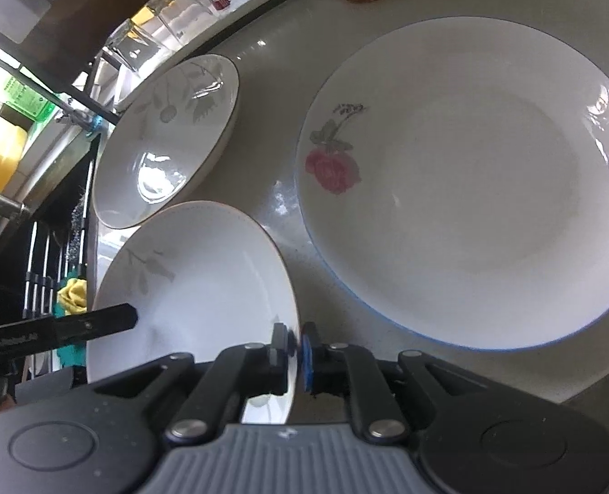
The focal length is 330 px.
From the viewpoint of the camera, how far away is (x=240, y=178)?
9.91 inches

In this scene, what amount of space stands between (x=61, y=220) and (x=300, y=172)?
21.68 inches

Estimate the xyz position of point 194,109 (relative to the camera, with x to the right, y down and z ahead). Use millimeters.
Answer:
(-109, -139, 305)

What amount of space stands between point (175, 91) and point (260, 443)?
13.78 inches

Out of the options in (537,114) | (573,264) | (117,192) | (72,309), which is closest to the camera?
(573,264)

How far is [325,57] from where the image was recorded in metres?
0.259

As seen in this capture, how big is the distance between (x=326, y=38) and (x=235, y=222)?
213mm

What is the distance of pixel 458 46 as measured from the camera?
6.57 inches

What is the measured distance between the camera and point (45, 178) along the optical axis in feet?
1.616

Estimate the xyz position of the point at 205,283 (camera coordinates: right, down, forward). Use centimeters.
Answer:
(-5.9, 2.2, 19.5)

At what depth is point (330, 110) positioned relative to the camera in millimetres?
194

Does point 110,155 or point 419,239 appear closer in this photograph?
point 419,239

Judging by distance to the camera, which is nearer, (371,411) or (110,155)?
(371,411)

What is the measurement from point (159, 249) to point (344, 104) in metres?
0.149

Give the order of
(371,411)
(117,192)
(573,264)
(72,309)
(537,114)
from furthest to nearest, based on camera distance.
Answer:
(72,309)
(117,192)
(537,114)
(573,264)
(371,411)

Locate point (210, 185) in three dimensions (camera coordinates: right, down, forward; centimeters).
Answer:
(-7.7, -5.1, 26.4)

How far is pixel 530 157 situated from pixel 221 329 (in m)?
0.209

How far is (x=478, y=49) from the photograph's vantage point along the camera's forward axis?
0.528 feet

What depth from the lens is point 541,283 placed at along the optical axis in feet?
0.442

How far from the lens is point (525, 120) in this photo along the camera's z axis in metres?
0.162

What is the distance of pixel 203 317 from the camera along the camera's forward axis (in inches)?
7.72

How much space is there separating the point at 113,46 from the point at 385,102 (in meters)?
0.370

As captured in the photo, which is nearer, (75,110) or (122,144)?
(122,144)
